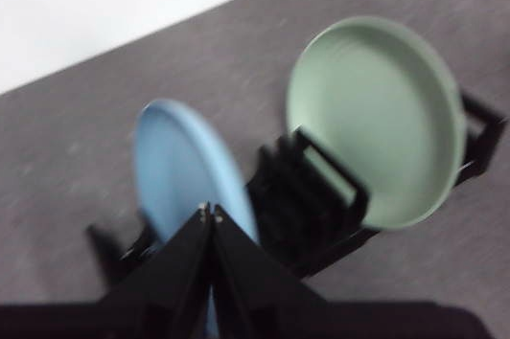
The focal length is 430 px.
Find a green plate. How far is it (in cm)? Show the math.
Location: (373, 118)
Edge pixels: (317, 35), (446, 197)
Size in the image = sqrt((446 - 317)^2 + (197 - 35)^2) = 207 px
Actual size: about 19.9 cm
Distance from the camera = focal length * actual size / size in the image = 430 * 19.9 / 207 = 41.3 cm
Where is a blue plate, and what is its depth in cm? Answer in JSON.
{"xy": [185, 174], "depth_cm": 40.5}
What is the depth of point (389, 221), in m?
0.41
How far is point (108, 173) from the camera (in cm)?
56.8
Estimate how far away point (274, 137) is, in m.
0.56
